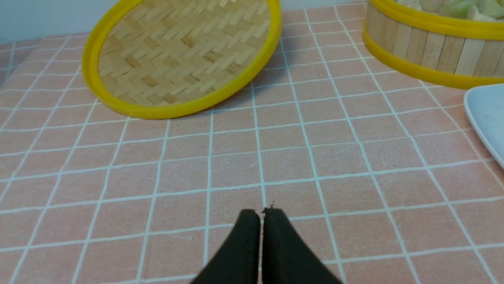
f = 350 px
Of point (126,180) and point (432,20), point (432,20) is higher.
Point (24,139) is 0.000 m above the table.
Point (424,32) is 0.054 m above the table.
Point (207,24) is 0.044 m above the table.
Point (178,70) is 0.017 m above the table.
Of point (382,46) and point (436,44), point (436,44) is higher.
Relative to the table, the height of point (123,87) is 0.021 m.
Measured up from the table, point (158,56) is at 0.030 m.
